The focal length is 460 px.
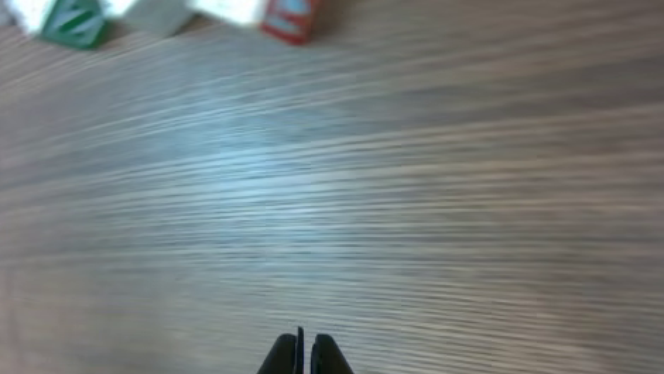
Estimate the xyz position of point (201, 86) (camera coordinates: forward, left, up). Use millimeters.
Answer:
(202, 59, 45)

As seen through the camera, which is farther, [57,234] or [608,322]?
[57,234]

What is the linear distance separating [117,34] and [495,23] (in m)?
0.179

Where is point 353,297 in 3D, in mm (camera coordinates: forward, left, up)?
(172, -8, -41)

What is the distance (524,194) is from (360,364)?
0.277 feet

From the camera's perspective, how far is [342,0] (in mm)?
172

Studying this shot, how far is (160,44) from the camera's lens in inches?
8.36

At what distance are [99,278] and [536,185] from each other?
8.31 inches

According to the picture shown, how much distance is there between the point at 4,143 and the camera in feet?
0.889

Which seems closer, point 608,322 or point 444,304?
point 608,322

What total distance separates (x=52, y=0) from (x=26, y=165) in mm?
110

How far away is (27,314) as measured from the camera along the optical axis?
0.263 meters

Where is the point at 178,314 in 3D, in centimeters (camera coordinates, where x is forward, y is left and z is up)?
(20.9, 7.2, -5.9)

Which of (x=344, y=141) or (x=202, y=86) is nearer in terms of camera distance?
(x=344, y=141)

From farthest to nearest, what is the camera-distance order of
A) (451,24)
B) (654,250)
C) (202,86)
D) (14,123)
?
(14,123), (202,86), (451,24), (654,250)

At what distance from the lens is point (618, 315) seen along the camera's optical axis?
0.136 metres

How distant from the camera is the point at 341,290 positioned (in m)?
0.174

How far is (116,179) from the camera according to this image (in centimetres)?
22.6

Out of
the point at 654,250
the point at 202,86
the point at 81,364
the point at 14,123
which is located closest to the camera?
the point at 654,250

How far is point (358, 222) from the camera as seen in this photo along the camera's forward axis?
6.71 inches

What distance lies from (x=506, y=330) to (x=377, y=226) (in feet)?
0.176

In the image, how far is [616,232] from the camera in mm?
136
